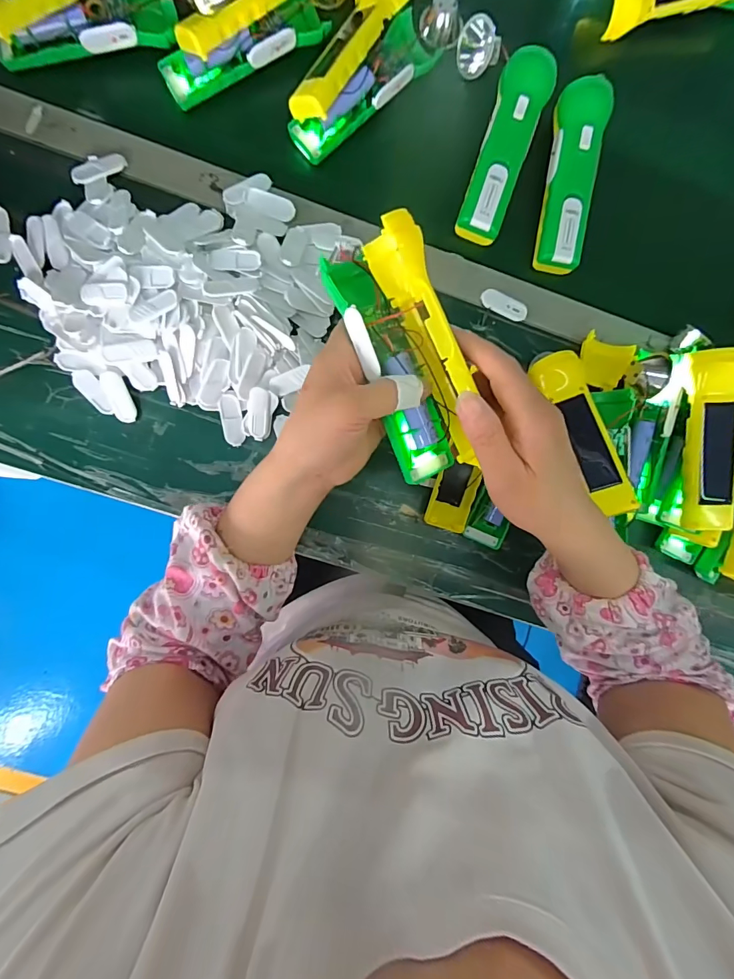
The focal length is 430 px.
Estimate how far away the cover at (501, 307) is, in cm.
43.4
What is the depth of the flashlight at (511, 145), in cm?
41.8
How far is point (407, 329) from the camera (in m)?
0.262
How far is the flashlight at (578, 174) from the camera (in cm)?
42.1
